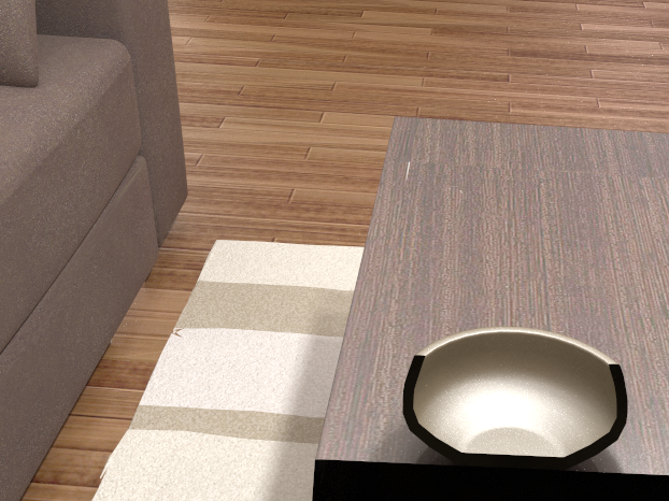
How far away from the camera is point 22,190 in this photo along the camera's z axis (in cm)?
145

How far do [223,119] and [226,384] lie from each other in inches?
50.0

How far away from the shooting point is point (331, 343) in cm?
194

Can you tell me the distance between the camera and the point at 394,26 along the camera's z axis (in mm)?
3691

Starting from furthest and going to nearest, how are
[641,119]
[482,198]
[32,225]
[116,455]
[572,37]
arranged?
[572,37]
[641,119]
[116,455]
[32,225]
[482,198]

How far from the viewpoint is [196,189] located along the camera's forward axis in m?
2.54

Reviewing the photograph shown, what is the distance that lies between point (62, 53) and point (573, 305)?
1137 millimetres

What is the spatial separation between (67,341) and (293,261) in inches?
26.3

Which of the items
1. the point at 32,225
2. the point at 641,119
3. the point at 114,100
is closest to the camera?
the point at 32,225

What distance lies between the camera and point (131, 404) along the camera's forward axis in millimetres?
1797

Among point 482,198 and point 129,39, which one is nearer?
point 482,198

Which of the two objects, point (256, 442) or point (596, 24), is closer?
point (256, 442)

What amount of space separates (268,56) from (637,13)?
1.56 meters

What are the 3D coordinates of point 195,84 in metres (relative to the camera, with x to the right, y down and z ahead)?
(-0.44, -0.53, 3.17)

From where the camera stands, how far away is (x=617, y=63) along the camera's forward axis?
3356mm

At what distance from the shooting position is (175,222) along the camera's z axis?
2392mm

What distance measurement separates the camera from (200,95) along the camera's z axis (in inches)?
122

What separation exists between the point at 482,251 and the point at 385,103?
192 cm

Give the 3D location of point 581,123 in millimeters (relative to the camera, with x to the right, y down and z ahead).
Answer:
(760, -393, 2910)

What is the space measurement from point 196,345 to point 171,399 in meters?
0.17

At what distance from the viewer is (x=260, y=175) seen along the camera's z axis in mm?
2606

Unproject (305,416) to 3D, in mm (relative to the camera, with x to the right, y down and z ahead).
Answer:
(-52, 306, 1751)

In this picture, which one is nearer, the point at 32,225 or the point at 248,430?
the point at 32,225
